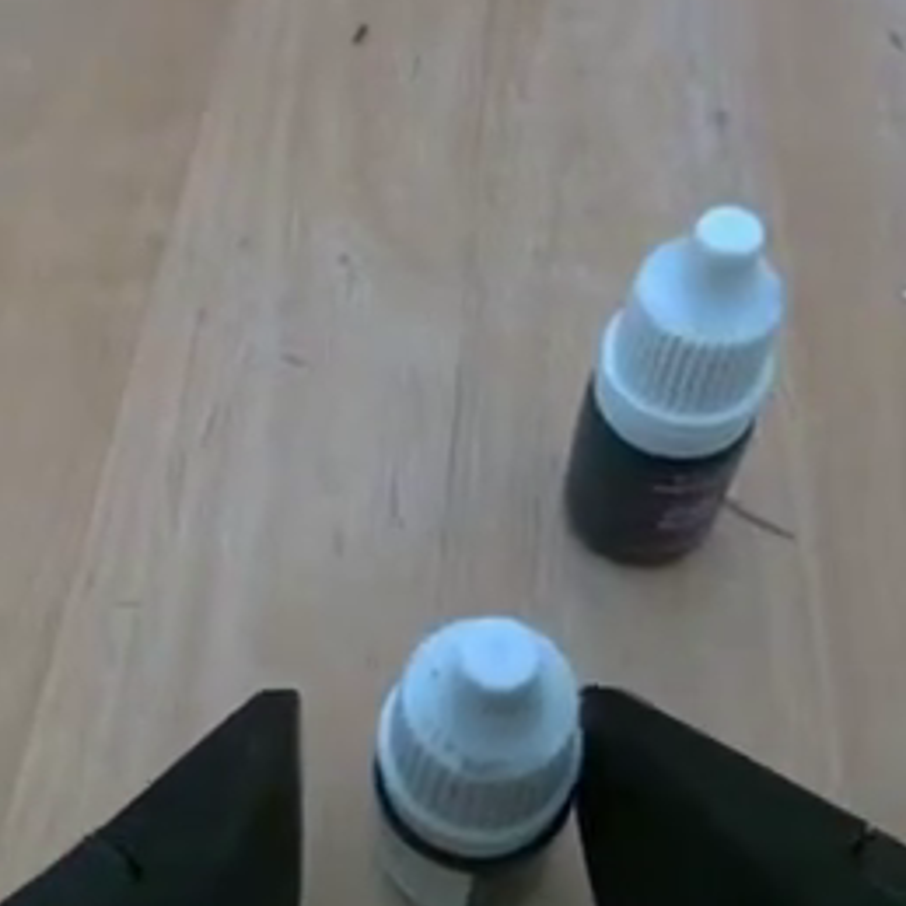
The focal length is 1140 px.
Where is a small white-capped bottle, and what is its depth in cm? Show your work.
Position in the image: (477, 746)
Edges: (376, 771), (578, 771)
Span in pixels = 578 - 376 = 202 px
True span ~ 1.8 cm
Distance = focal length * true span / span in pixels = 1140 * 1.8 / 202 = 10.2 cm
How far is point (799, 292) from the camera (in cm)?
16.5
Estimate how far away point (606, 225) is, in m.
0.17
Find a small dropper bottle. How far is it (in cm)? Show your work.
Position in the image: (687, 348)
Edges: (600, 358), (756, 410)
Span in pixels = sqrt((756 - 600)**2 + (410 - 358)**2) = 164 px
True span ~ 1.7 cm
Distance = focal length * true span / span in pixels = 1140 * 1.7 / 164 = 11.8 cm
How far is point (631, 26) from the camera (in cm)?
19.9
